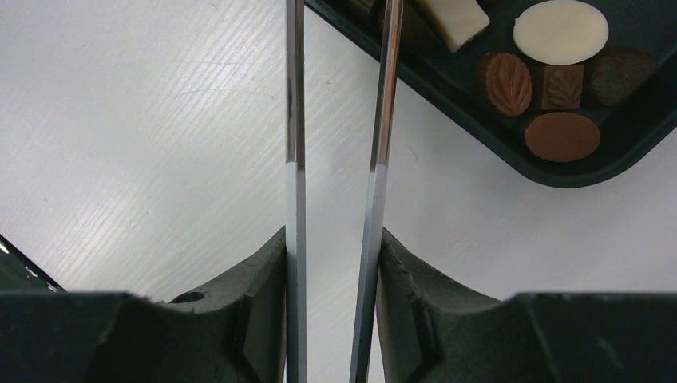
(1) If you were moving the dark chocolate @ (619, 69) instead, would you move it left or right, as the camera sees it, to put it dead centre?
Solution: Left.
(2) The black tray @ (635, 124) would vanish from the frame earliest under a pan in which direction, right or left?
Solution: Left.
